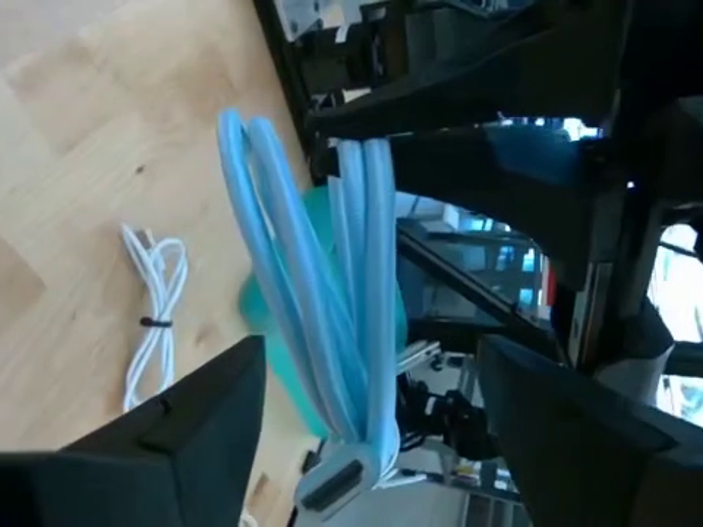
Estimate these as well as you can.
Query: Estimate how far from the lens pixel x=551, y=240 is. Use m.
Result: 0.130 m
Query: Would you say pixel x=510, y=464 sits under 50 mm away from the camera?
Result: no
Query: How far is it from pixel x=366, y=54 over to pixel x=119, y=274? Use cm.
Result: 28.4 cm
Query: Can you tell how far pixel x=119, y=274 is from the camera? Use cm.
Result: 28.2 cm
